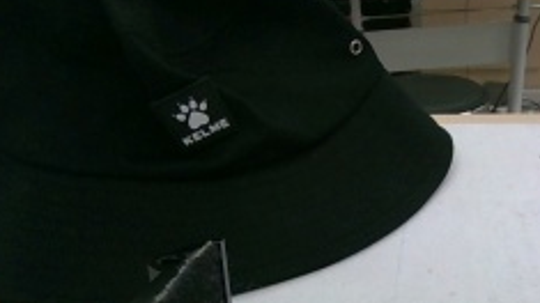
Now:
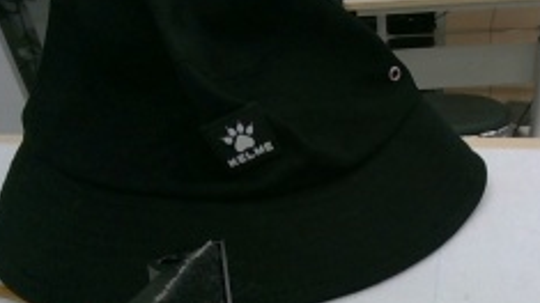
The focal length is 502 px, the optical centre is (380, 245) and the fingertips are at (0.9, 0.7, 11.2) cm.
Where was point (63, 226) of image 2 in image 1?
[11, 212]
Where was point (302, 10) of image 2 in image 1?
out of view
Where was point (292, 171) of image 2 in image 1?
[251, 148]
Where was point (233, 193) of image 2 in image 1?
[189, 173]
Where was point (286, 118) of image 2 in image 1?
[241, 93]
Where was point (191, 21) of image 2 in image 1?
out of view
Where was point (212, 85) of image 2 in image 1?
[160, 59]
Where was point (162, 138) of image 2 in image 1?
[112, 117]
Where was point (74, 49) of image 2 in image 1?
[14, 24]
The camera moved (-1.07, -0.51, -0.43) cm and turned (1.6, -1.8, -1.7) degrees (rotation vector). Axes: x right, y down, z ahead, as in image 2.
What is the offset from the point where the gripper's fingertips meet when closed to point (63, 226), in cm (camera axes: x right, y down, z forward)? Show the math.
In image 1: (11, 212)
Lens distortion: small
Corrected for the turn = (11, 212) rotated by (-1.6, 1.8, 1.7) degrees = (36, 216)
Shift in x = 36 - 63 = -27 px
Pixels from centre = 36 - 380 = -344 px
Depth = (focal length × move right - pixels from centre × move ahead) / shift = (502 × (-1.07) - (-344) × (-0.43)) / (-27) = (-537.14 - 147.92) / (-27) = -685.06 / (-27) = 25.4 cm
Right of the camera ≈ -16.2 cm
Down from the camera ≈ -1.0 cm
From the fingertips = (right, down, depth) - fingertips = (-16.2, -1.0, 25.4) - (0.9, 0.7, 11.2) = (-17.1, -1.7, 14.2) cm
Would closing now pinch that exact spot? no
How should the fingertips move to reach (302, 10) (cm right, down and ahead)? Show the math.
In image 1: out of view, so can't triangulate
Depth by eye ≈ 27.4 cm
Right of the camera = (x - centre x) × depth / focal length = (302 - 380) × 27.4 / 502 = -4.3 cm
Down from the camera = (y - centre y) × depth / focal length = (10 - 245) × 27.4 / 502 = -12.8 cm
From the fingertips = (right, down, depth) - fingertips = (-4.3, -12.8, 27.4) - (0.9, 0.7, 11.2) = (-5.2, -13.5, 16.2) cm
Would closing now pinch that exact spot? no
